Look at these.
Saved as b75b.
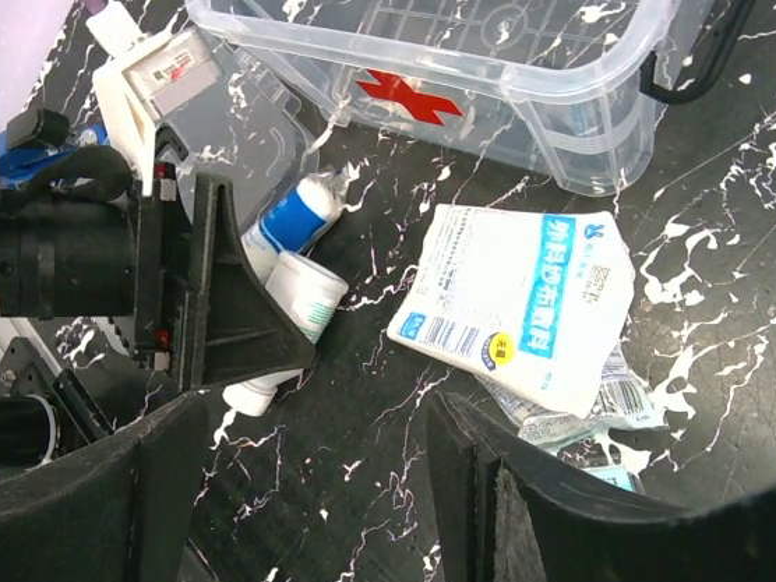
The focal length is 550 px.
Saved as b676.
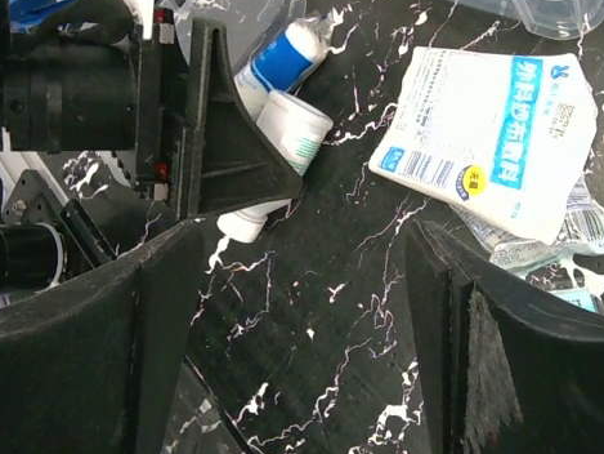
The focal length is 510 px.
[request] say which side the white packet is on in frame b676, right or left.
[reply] right
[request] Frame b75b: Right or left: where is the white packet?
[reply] right
